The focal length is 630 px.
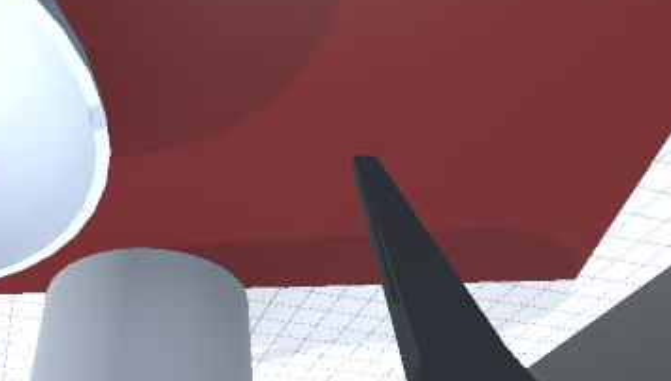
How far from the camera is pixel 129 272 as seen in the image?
0.765 ft

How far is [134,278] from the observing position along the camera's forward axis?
0.761ft

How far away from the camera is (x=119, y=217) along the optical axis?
224mm

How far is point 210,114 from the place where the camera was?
0.624 ft

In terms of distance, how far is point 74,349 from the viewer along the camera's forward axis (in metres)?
0.217

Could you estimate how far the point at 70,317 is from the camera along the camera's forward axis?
8.88 inches
